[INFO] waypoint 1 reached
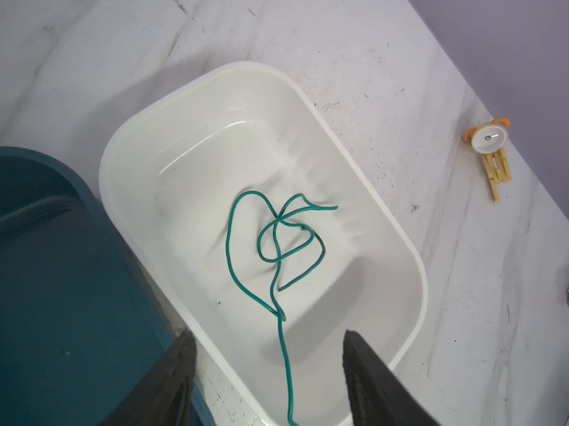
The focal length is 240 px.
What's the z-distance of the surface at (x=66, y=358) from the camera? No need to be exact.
about 18 centimetres
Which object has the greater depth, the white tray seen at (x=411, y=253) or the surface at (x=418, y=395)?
the surface at (x=418, y=395)
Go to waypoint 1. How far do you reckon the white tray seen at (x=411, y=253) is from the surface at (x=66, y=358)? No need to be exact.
about 28 centimetres
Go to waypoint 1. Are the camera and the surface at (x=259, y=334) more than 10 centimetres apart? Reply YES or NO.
YES
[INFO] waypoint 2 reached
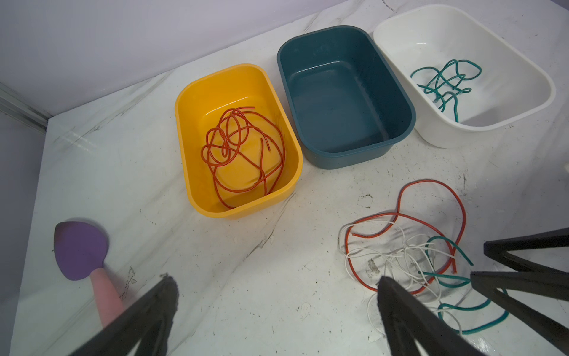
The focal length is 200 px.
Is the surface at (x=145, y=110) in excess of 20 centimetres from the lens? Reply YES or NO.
YES
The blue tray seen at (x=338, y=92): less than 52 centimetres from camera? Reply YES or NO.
YES
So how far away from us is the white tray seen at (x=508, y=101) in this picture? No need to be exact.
about 31 centimetres
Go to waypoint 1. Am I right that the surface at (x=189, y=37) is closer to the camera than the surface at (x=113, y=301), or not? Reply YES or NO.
NO
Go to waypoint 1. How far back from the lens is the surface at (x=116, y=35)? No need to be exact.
about 22 centimetres
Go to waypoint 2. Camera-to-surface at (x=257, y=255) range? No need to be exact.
about 29 centimetres
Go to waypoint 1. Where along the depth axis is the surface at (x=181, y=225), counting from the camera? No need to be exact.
about 21 centimetres
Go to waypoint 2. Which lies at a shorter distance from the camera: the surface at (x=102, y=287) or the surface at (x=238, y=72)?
the surface at (x=102, y=287)
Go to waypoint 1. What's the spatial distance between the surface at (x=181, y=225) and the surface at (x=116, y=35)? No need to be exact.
about 18 centimetres
